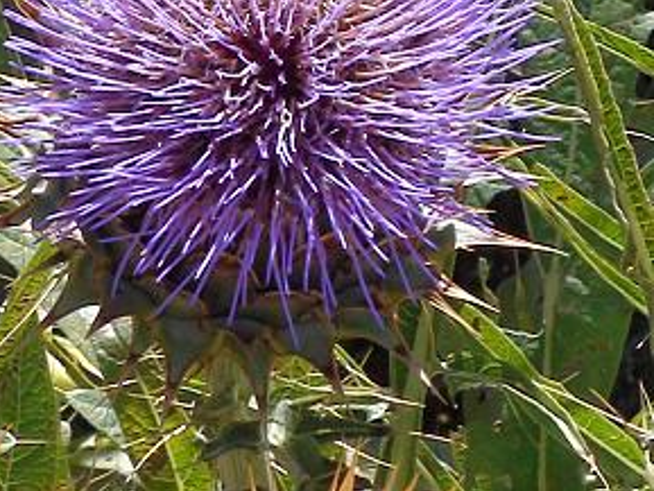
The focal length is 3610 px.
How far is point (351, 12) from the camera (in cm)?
65.4
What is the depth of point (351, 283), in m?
0.635
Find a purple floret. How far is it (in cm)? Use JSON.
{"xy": [268, 44], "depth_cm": 64.6}
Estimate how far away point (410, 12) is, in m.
0.650
